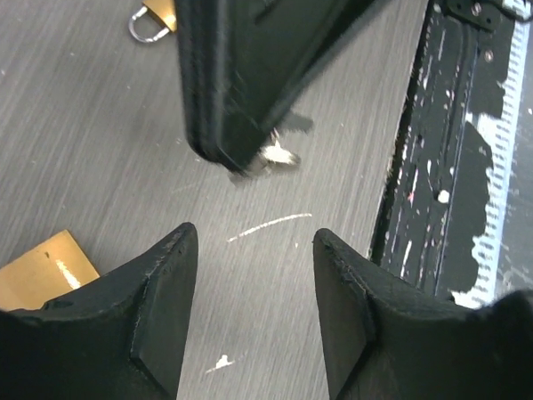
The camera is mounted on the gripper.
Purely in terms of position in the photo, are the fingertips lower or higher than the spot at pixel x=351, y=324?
The fingertips are higher in the photo.
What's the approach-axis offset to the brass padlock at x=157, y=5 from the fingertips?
I'd say 25.6 centimeters.
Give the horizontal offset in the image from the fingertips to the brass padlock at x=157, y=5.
Estimate: 8.6 centimeters to the left.
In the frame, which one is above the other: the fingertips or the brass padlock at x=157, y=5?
The brass padlock at x=157, y=5 appears above the fingertips in the frame.
